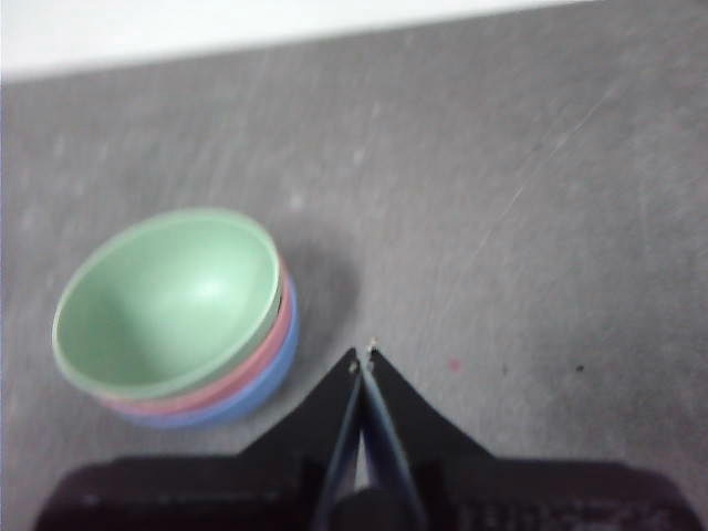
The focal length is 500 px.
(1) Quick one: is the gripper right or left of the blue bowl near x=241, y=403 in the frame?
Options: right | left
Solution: right
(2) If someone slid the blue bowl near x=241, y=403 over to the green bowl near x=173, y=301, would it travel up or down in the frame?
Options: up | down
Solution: up
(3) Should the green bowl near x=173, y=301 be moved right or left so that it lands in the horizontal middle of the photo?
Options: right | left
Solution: right
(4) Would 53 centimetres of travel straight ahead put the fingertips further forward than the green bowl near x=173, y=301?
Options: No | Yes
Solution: Yes
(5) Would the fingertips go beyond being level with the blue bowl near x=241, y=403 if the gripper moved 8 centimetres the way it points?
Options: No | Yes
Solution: No
